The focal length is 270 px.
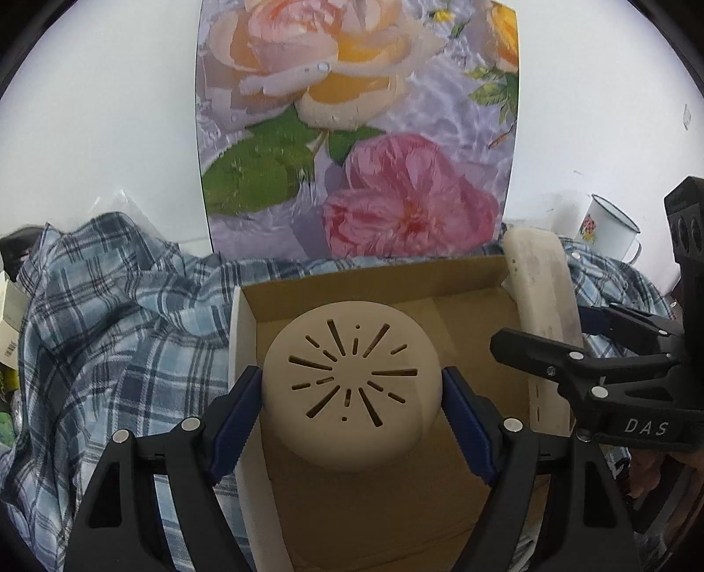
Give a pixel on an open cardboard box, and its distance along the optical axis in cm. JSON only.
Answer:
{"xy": [383, 519], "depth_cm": 10.8}

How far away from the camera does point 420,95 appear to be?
0.563 feet

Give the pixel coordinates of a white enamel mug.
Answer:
(610,229)

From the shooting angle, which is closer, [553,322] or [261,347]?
[553,322]

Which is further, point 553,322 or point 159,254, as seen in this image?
point 159,254

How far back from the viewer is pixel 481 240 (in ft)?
0.838

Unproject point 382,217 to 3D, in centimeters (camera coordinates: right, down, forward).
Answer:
(2.7, -7.0, 23.3)

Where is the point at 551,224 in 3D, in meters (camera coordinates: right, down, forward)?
(0.353, -0.127, 0.371)

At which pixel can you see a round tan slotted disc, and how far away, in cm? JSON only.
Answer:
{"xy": [352, 387], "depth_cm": 10.2}

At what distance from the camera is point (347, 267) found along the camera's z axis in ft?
0.750

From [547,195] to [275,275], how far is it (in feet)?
1.364

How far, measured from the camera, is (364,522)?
10.6 centimetres

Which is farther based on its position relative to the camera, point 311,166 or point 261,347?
point 311,166

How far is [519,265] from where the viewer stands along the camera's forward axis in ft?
0.382

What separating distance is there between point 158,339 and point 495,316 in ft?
0.888

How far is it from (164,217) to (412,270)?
0.871ft

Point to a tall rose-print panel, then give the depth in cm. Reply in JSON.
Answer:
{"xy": [357, 132], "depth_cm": 18.8}

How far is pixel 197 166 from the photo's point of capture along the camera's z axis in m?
0.212

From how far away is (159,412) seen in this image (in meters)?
0.130

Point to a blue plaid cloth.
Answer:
(110, 335)

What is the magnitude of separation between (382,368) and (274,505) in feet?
0.314

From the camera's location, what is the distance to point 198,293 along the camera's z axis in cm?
18.4
